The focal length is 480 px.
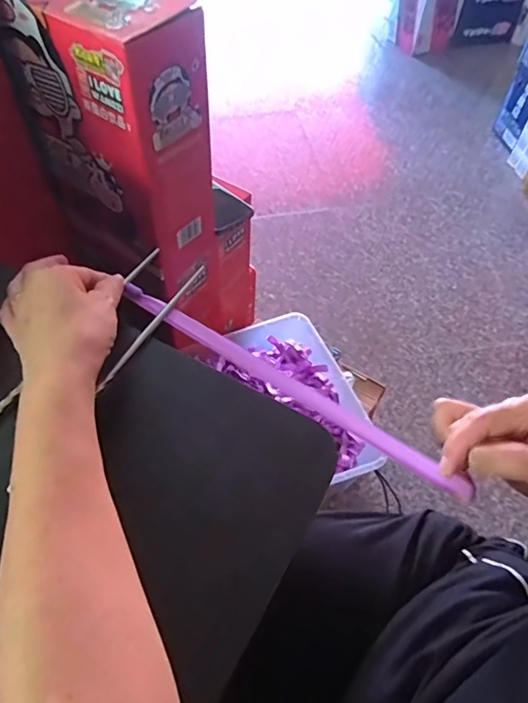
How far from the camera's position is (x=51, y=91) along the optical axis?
52.4 centimetres

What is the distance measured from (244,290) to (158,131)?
1.775ft

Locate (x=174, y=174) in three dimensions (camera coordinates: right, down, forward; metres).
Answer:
(-0.104, -0.202, 0.548)

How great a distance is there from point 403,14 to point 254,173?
1.327 metres

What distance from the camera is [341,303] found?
142.9cm

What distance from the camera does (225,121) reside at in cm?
203.0

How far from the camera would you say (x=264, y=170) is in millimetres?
1842

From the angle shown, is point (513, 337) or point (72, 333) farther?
point (513, 337)

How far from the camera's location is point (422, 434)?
1.202 metres

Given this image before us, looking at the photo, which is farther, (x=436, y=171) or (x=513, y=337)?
(x=436, y=171)

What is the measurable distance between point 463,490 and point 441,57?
274.3 centimetres

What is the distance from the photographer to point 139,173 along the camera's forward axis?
51.5 cm

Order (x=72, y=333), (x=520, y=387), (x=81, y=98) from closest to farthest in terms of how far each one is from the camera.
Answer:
(x=72, y=333)
(x=81, y=98)
(x=520, y=387)

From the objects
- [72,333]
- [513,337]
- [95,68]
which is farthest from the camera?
[513,337]

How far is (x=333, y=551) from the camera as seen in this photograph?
0.475 meters

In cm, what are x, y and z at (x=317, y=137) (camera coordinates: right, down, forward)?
(21.1, -86.5, 198.5)

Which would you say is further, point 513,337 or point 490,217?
point 490,217

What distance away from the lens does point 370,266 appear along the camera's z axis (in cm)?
153.3

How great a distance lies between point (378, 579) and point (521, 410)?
0.752 feet

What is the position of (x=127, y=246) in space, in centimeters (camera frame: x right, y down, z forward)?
(-18.6, -14.2, 64.5)

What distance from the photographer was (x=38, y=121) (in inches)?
22.92

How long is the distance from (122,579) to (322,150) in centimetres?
193.8

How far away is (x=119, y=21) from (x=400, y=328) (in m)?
1.086
